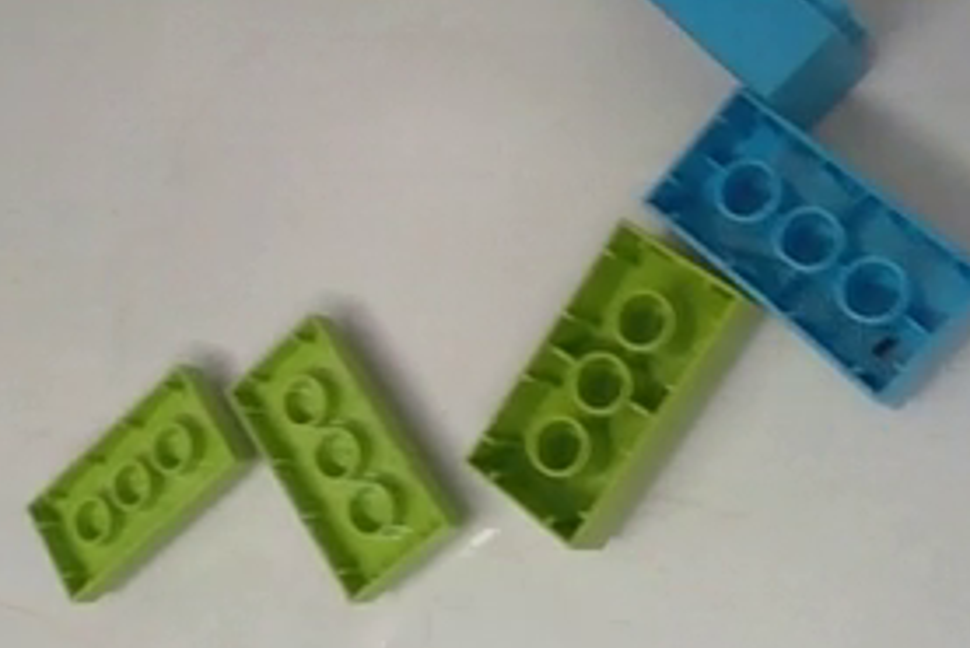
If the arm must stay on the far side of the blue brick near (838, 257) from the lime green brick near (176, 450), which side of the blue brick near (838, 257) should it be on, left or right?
Right
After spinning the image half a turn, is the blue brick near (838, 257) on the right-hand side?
No
